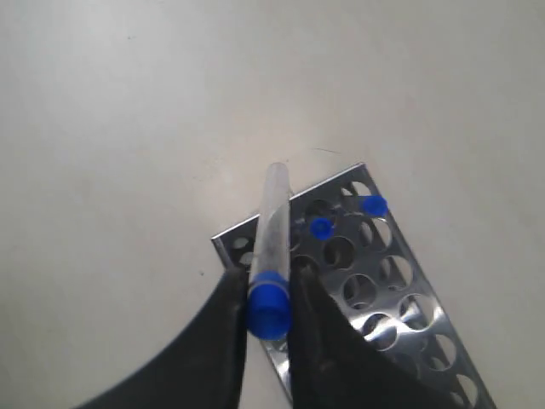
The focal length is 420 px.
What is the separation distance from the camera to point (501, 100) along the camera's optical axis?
0.374 m

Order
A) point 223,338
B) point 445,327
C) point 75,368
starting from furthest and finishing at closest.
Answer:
1. point 75,368
2. point 445,327
3. point 223,338

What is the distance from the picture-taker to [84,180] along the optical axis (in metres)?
0.335

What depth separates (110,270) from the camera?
0.328 m

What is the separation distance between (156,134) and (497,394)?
34.8 cm

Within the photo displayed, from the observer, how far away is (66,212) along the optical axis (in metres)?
0.331

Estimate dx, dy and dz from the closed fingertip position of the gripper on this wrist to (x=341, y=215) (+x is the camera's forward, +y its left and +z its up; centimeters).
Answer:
(14.5, -4.4, 1.4)

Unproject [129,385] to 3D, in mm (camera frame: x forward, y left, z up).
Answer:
(64, 21, -30)

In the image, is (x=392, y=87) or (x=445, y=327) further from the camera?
(x=392, y=87)

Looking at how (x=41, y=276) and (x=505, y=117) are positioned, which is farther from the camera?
(x=505, y=117)

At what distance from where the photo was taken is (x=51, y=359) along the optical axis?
31.7 cm

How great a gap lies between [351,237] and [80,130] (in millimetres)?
231

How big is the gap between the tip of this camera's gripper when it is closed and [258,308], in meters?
0.011

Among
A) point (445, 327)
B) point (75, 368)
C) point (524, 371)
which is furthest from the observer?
point (524, 371)

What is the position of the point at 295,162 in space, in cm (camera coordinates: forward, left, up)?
(35.2, -1.9, 2.1)

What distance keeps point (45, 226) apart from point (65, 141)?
0.068 metres

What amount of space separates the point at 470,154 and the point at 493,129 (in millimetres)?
31

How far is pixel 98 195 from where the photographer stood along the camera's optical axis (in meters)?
0.335

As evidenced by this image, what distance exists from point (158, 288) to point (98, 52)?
0.200 meters

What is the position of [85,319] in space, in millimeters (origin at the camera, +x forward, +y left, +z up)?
(322, 142, -100)

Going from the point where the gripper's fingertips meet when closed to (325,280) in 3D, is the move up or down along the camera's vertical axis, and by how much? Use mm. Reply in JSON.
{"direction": "down", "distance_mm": 26}

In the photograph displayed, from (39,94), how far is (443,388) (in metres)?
0.360

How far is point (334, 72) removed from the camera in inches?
14.41

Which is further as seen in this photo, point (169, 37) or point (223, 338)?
point (169, 37)

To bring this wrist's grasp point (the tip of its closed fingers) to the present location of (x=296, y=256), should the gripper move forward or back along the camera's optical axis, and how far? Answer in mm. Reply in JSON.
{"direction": "forward", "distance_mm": 140}

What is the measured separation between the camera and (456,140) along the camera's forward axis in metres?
0.366

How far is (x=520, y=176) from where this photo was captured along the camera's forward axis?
1.201 ft
